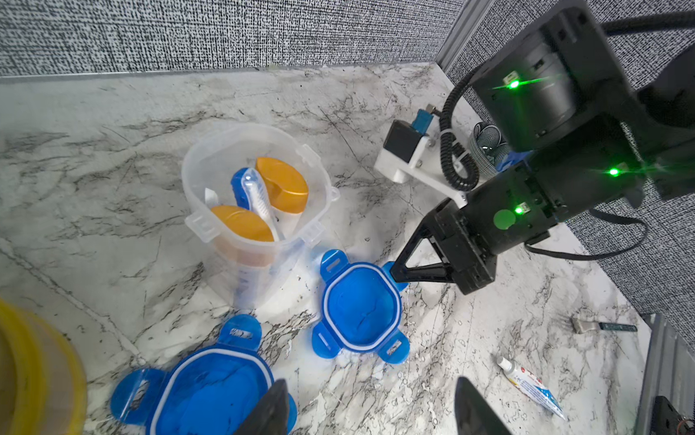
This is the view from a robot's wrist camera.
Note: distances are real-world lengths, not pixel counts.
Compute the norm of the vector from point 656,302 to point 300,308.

29.1 inches.

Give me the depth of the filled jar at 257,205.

6.8 inches.

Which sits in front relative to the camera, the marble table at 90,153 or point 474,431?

Point 474,431.

